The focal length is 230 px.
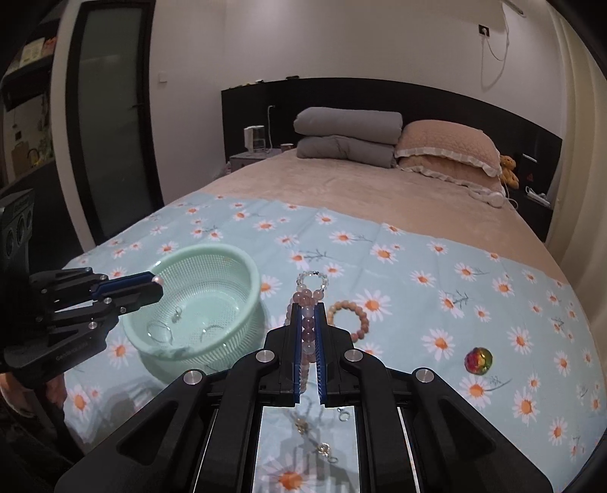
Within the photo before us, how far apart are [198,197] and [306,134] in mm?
830

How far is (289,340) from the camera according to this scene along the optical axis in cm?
8.8

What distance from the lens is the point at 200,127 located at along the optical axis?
1757 mm

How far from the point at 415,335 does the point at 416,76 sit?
5.636 ft

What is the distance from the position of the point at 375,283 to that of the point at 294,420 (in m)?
0.266

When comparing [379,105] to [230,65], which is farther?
[230,65]

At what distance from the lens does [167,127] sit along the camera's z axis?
1447 millimetres

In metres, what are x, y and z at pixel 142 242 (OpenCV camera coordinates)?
(-0.432, -0.027, 0.521)

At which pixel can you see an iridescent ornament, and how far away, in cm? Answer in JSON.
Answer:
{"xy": [478, 360], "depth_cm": 23.2}

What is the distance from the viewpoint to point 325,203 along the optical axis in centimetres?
70.7

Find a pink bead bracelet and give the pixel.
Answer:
(306, 299)

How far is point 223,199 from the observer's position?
75.9 centimetres

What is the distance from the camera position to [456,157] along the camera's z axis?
98.6 centimetres

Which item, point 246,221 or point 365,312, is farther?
point 246,221

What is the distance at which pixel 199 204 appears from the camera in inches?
28.71

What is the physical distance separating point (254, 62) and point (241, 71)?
0.162m

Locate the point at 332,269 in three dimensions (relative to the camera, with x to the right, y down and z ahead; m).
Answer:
(0.055, 0.031, 0.425)

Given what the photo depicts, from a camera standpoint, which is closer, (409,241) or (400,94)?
(409,241)

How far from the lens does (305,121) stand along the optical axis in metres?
1.232
